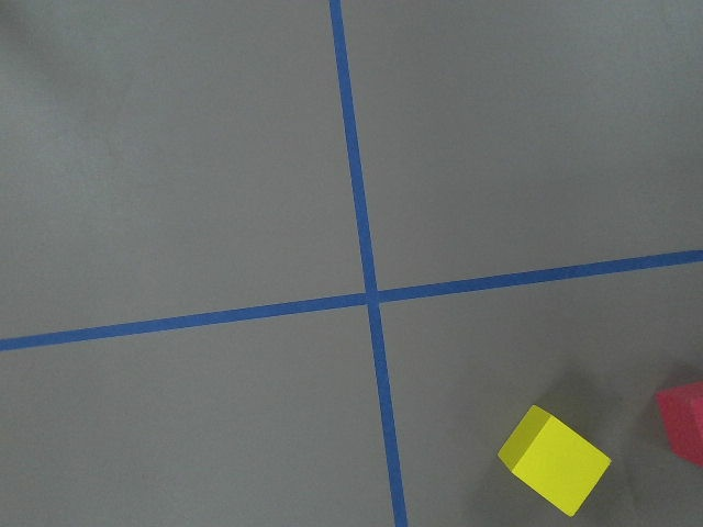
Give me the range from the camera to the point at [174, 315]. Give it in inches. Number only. 17.2
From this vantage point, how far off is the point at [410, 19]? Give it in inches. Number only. 17.8
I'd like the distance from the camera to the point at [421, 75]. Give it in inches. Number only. 17.5
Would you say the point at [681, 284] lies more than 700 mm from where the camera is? no
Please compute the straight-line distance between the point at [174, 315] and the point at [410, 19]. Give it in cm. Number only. 33.2
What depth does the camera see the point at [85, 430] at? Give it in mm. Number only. 432
